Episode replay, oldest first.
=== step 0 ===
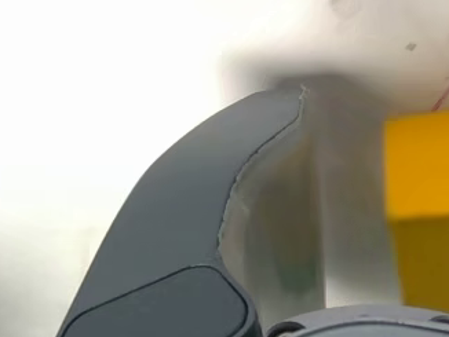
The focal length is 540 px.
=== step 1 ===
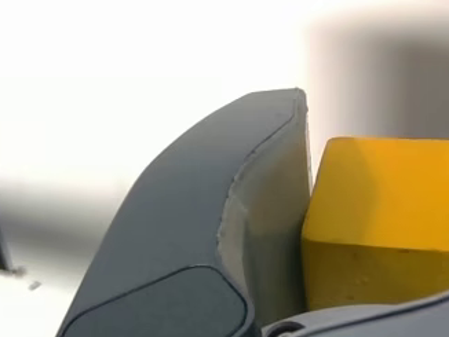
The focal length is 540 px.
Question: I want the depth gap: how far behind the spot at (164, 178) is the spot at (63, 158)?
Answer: 21.5 cm

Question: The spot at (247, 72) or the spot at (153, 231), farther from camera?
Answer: The spot at (247, 72)

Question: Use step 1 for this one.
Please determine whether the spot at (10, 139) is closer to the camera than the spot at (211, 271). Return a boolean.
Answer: False

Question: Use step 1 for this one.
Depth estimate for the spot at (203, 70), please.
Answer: 24.6 cm

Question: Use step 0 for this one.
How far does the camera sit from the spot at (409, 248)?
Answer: 11.7 cm

